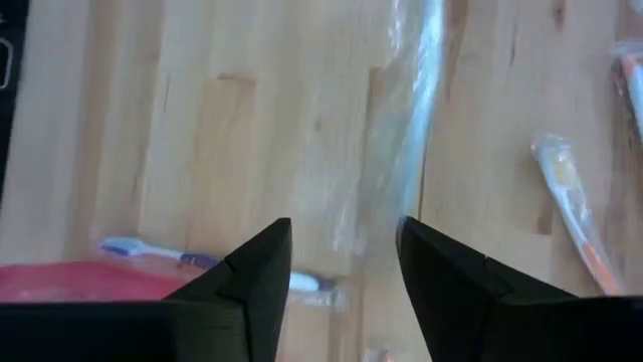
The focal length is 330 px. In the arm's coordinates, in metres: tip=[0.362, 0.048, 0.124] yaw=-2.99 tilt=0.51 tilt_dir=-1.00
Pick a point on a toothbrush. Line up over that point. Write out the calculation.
Toothbrush: pixel (128, 246)
Where the gripper would land: (373, 221)
Gap right in the picture: about -0.187 m
Gap up in the picture: about -0.021 m
Picture right, in the arm's axes = (cos(yaw), sin(yaw)) = (cos(-2.99), sin(-2.99)) = (-0.989, -0.151)
Picture up, in the arm's axes = (-sin(yaw), cos(yaw)) = (0.151, -0.989)
Move = gap right * picture right + gap up * picture up = -0.187 * (-0.989, -0.151) + (-0.021) * (0.151, -0.989) = (0.182, 0.049) m
Goal = tip + move = (0.362, 0.048) + (0.182, 0.049) = (0.544, 0.097) m
Distance to move = sqrt(0.182^2 + 0.049^2) = 0.188 m
Already lined up (within 0.02 m)? 0.188 >= 0.02, so no
